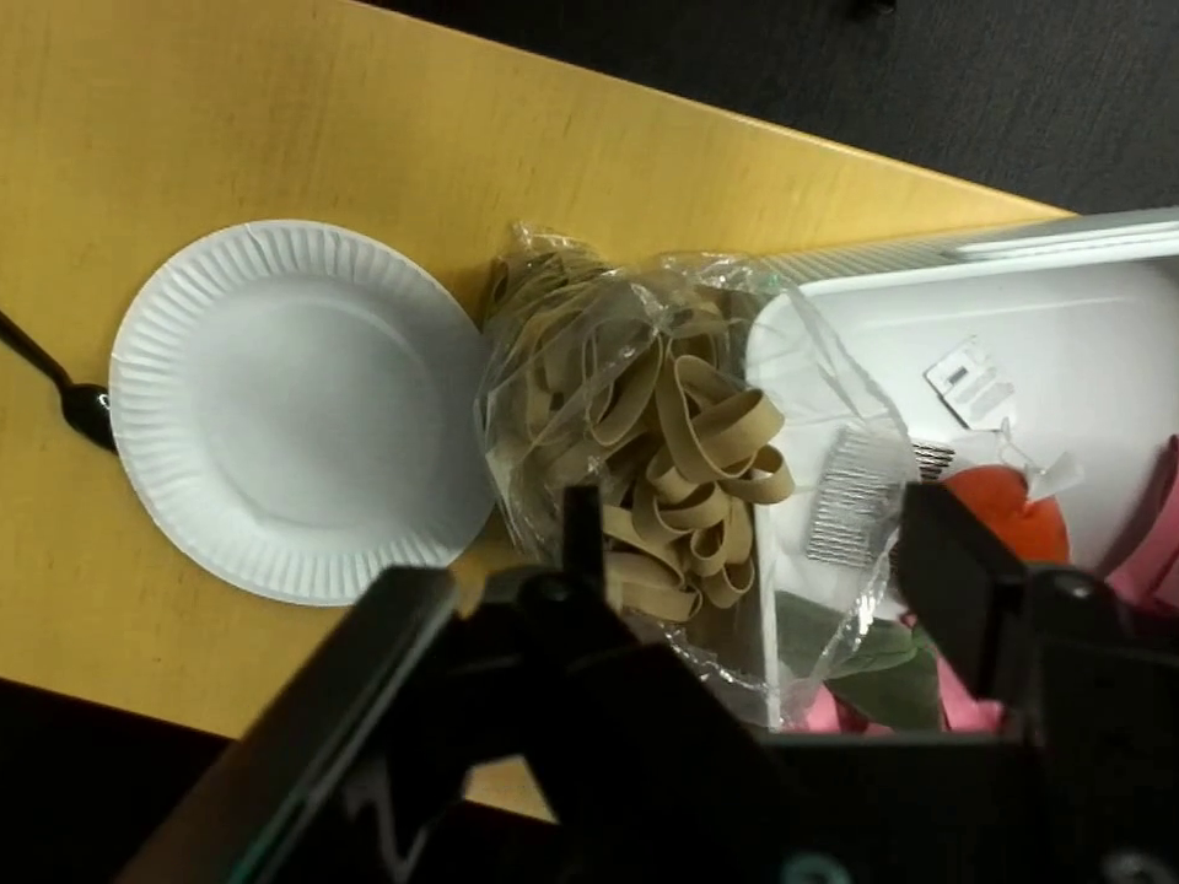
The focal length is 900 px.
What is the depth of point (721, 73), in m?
1.17
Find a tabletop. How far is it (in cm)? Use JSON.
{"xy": [3, 161], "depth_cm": 48.4}
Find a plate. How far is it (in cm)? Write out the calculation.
Location: (308, 405)
Endpoints: (286, 220), (311, 605)
Size in pixels = sqrt((311 - 286)**2 + (605 - 220)**2) = 386 px
True size ~ 22.4 cm
Distance = focal length * true size / size in pixels = 900 * 22.4 / 386 = 52.2 cm
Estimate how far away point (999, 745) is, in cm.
9.7
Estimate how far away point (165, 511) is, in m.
0.53
